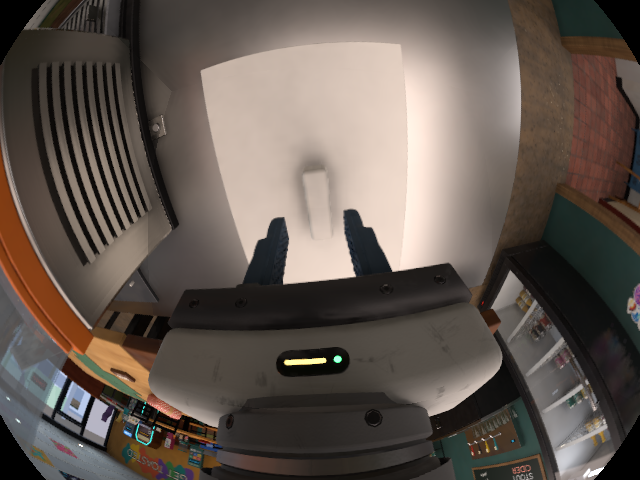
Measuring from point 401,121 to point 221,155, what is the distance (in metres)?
0.172

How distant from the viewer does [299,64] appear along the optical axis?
0.144m

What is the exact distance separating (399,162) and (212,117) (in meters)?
0.182

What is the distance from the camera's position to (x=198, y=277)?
0.911 ft

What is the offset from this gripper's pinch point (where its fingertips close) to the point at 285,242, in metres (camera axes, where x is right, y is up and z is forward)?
(-0.020, -0.013, -0.013)

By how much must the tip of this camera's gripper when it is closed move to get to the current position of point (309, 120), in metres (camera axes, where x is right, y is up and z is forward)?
(-0.006, 0.093, 0.009)

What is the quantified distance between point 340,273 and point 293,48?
0.803ft

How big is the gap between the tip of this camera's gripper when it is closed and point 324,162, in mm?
67

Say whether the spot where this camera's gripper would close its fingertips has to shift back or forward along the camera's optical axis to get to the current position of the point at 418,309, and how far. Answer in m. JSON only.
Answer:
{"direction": "back", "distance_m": 0.102}

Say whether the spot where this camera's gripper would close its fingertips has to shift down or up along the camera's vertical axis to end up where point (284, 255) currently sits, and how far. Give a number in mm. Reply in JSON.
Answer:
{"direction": "down", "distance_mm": 21}

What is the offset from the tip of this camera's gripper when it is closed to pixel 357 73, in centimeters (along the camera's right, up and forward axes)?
(3.6, 13.2, -1.4)

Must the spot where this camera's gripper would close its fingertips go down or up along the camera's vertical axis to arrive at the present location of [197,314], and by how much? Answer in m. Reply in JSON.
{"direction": "down", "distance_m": 0.038}

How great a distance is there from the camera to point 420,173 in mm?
212

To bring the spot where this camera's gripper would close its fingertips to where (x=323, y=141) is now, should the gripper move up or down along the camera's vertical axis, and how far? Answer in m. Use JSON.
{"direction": "up", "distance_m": 0.077}

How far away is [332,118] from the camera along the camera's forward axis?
172 millimetres

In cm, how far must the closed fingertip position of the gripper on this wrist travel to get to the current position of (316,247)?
8.1

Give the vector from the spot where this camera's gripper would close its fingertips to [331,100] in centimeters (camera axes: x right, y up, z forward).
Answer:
(1.3, 10.9, 0.0)

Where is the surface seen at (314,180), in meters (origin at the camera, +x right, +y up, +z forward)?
(-0.005, 0.050, 0.180)

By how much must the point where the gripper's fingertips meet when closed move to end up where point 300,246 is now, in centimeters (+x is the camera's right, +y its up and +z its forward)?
(-1.8, -1.8, 7.7)

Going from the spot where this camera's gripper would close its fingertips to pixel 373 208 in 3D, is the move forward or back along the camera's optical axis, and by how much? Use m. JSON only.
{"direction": "forward", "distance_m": 0.056}
